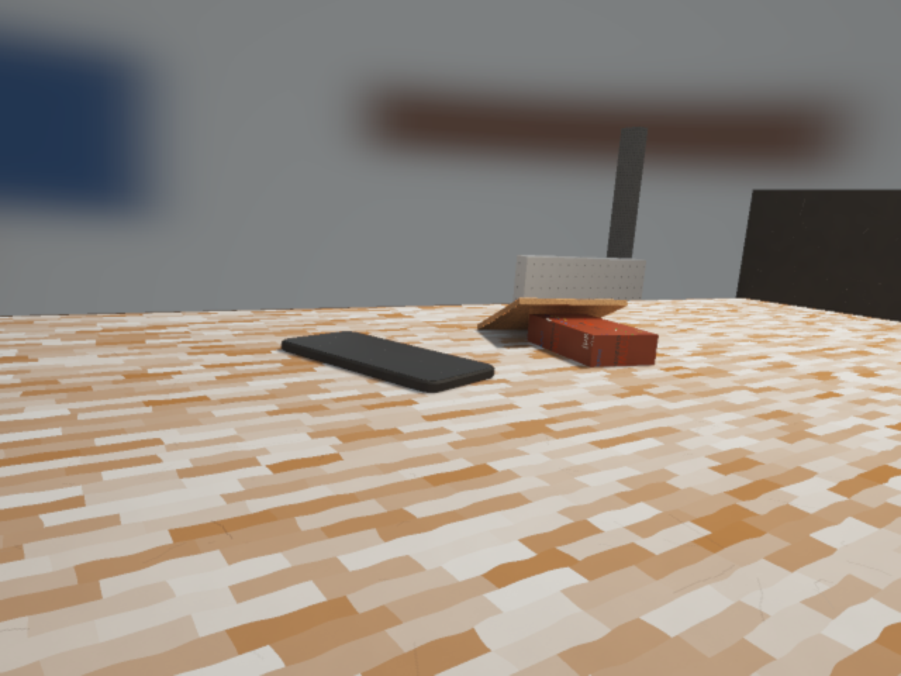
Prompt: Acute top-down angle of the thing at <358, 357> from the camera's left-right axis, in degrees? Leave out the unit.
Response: 38

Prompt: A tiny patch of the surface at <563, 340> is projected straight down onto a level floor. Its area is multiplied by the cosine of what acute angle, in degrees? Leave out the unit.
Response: 90

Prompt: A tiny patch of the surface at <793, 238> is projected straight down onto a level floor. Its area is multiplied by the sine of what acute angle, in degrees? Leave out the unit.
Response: 0

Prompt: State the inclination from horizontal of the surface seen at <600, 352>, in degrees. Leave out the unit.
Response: 90

